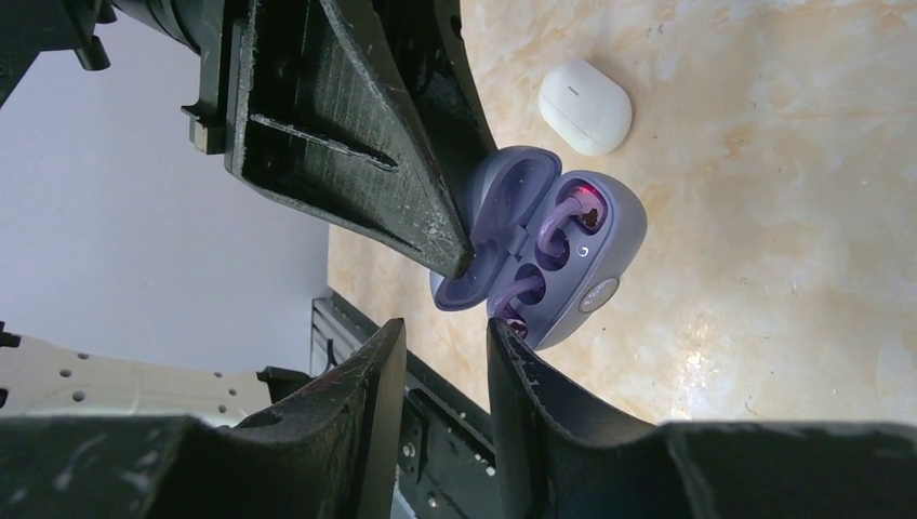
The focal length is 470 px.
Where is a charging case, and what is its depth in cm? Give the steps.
Location: (520, 188)
Endpoints: (468, 218), (619, 284)
Apparent size = sqrt((619 - 468)^2 + (284 - 218)^2) = 165 px
Actual size ≈ 5.2 cm
Distance = focal length * actual size / apparent size = 470 * 5.2 / 165 = 14.8 cm
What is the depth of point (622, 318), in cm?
26.0
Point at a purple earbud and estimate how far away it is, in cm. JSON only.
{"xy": [584, 204], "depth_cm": 13.2}
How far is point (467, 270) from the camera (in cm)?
14.7
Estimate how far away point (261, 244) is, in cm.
72.2
